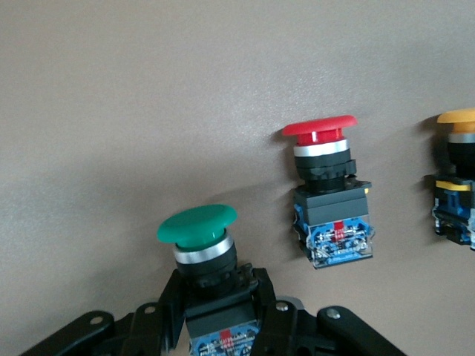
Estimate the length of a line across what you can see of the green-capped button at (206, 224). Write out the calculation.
True size ≈ 3.9 cm
Edges: (160, 240), (236, 215)
Size in pixels = √((236 - 160)² + (240 - 215)²) = 80 px
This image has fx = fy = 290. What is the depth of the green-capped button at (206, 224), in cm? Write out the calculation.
Depth = focal length · true size / size in pixels = 290 · 3.9 / 80 = 14.1 cm
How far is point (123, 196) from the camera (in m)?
0.166
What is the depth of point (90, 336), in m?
0.099
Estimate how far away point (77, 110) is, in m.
0.159
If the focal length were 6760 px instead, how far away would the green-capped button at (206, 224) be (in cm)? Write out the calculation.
Depth = focal length · true size / size in pixels = 6760 · 3.9 / 80 = 329.6 cm
